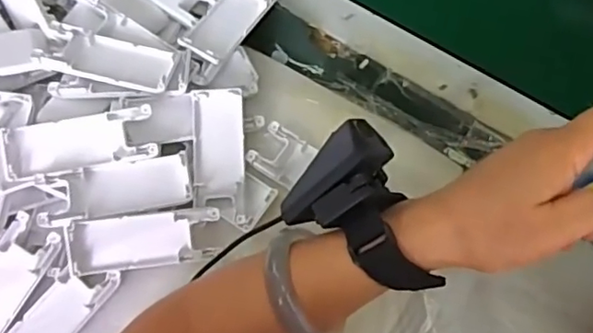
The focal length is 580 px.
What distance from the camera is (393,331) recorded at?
415 mm

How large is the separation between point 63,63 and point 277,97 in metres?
0.165

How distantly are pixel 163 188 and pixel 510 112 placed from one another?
0.934 ft

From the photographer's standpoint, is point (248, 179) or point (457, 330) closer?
point (457, 330)

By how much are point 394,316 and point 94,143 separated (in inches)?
10.08

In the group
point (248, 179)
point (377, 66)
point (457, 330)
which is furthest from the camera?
point (377, 66)

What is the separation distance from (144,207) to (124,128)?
0.197 feet

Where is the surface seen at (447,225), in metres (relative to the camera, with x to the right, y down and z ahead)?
(0.080, 0.031, 0.300)

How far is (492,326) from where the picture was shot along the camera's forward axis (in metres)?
0.408

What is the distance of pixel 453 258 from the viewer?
0.968 ft

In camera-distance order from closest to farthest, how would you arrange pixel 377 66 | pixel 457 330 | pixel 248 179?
1. pixel 457 330
2. pixel 248 179
3. pixel 377 66

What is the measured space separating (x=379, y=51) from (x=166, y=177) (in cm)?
20.8

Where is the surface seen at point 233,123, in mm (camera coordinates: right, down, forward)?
(-47, -33, 456)

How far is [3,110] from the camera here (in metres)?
0.458

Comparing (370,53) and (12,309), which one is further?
(370,53)

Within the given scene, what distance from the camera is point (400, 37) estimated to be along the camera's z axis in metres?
0.506

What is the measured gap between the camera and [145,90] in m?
0.466

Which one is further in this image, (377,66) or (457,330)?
(377,66)

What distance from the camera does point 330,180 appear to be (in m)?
0.319

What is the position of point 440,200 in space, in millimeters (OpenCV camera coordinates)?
(79, 18, 311)

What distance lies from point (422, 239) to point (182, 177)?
213 mm

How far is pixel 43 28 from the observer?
0.489 m

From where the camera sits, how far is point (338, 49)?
19.92 inches
